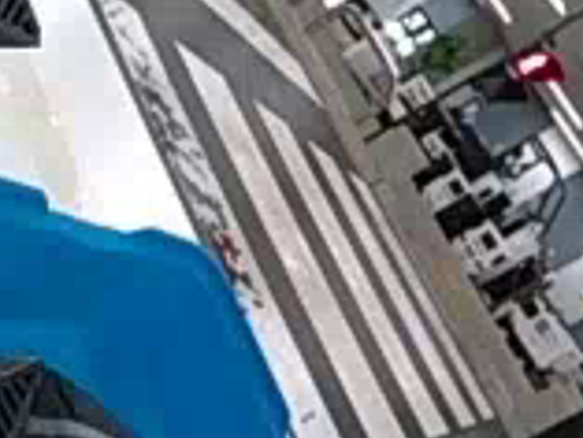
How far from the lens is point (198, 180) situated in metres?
3.25

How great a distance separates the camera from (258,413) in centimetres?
47.0

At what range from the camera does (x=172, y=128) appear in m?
3.31

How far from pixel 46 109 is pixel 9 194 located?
26.9 centimetres

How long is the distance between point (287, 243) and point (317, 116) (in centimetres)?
295.6

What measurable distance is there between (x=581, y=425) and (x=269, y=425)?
1260 millimetres

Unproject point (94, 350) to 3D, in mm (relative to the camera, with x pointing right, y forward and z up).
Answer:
(-114, 474, -76)

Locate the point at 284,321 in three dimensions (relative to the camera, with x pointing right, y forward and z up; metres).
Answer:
(-0.028, 3.247, -0.407)

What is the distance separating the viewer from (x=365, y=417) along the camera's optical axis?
3.47 m

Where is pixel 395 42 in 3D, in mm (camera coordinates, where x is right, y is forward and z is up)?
(1034, 7949, 1756)

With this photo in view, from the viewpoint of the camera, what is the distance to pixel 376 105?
309.87 inches

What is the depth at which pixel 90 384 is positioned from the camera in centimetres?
46.3

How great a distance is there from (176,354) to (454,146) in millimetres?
9277

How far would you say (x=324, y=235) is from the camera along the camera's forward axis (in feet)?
15.31

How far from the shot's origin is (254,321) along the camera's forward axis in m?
2.94

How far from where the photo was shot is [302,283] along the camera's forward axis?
373.6 cm

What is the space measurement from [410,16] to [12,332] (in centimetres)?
786.8

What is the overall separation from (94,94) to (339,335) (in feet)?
10.55
